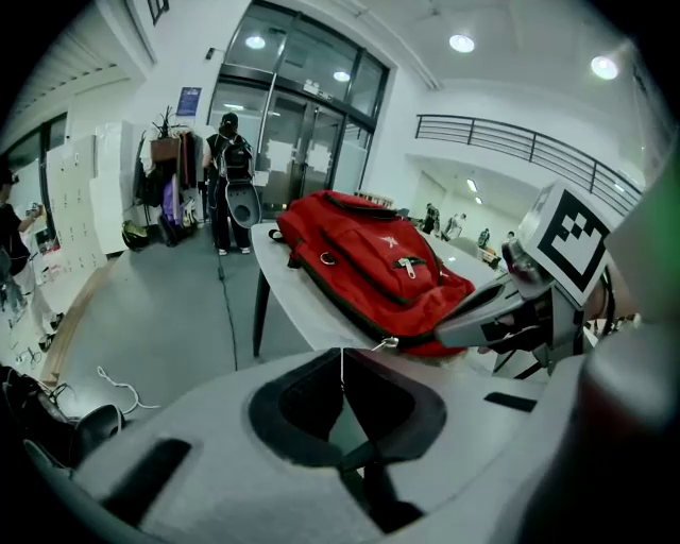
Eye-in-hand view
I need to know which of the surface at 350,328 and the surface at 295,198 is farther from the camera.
surface at 295,198

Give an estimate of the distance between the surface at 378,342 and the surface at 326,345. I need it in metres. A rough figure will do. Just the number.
0.06

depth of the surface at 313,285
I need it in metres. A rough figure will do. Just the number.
0.25

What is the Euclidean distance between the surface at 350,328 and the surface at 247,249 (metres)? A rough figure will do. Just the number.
1.87

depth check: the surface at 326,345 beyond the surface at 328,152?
no

